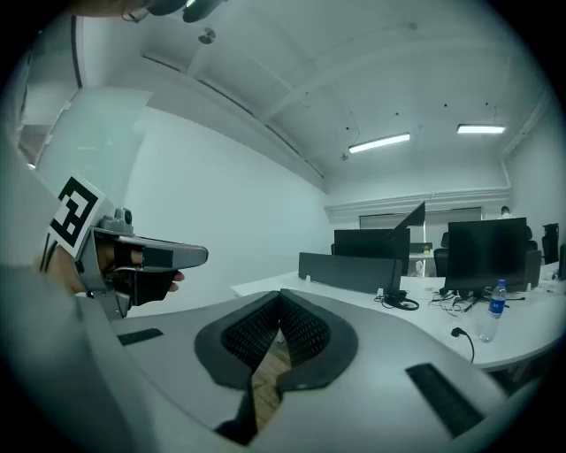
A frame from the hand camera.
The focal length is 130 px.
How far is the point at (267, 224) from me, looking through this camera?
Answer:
about 212.7 centimeters
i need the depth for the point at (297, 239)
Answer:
about 268.3 centimeters
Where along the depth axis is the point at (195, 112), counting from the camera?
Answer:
about 145.9 centimeters
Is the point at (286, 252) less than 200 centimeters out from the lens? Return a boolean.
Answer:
false
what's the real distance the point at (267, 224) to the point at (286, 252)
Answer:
about 67.3 centimeters
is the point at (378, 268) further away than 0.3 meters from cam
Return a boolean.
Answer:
true
